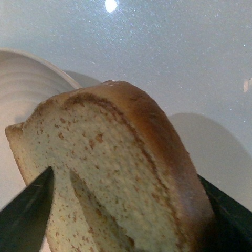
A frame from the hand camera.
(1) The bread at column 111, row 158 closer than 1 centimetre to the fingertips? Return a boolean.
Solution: false
